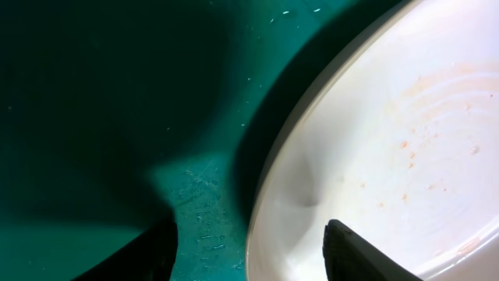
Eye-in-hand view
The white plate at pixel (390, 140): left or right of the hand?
right
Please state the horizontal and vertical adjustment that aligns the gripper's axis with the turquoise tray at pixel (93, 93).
left by 42 mm; up by 54 mm
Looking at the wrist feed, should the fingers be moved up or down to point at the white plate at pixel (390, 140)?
up
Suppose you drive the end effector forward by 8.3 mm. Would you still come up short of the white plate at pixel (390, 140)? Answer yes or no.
yes
